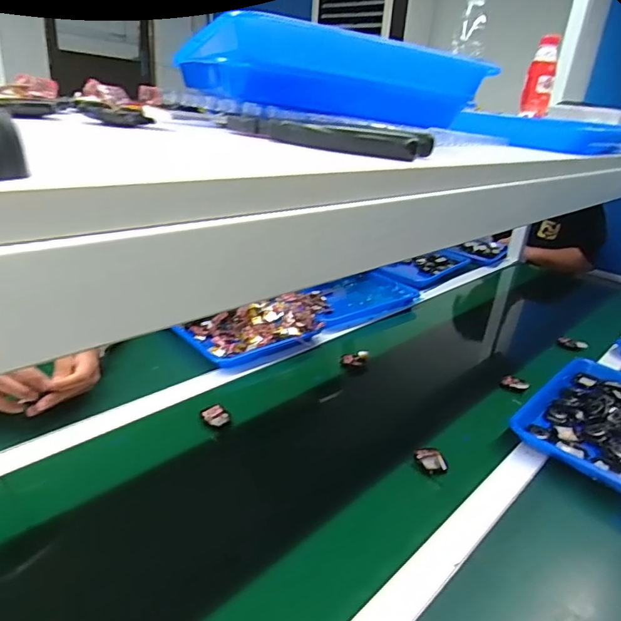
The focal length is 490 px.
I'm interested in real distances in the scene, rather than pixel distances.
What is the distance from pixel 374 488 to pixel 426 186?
46.6 cm

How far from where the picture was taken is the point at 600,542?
22.79 inches

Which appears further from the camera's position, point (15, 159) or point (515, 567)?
point (515, 567)

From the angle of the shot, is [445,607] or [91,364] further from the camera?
[91,364]

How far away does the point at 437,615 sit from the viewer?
0.462m

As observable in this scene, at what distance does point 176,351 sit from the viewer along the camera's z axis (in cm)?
84.2

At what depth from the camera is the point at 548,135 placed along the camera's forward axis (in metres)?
0.534

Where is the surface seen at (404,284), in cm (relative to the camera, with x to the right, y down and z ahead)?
(24.7, -6.8, 127.3)

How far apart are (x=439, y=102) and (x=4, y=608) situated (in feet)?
3.280

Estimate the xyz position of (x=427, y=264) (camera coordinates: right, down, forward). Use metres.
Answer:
(0.347, -0.136, 1.437)

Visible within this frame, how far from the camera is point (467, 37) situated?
0.856 m

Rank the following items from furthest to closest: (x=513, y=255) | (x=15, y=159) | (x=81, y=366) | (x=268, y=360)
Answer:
1. (x=513, y=255)
2. (x=268, y=360)
3. (x=81, y=366)
4. (x=15, y=159)

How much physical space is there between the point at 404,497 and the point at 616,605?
23.9 cm

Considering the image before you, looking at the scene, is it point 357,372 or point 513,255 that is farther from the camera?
point 513,255

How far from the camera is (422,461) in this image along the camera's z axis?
66.5cm

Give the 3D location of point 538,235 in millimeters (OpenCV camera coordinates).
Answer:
(886, -290, 1888)

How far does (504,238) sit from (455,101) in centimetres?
137.4

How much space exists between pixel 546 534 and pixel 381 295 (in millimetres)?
709

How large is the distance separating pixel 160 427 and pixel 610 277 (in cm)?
180.7

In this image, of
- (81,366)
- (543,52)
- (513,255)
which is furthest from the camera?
(513,255)

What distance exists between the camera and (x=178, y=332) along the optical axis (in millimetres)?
924

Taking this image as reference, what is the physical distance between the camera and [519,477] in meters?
0.726

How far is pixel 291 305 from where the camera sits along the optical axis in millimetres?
1023
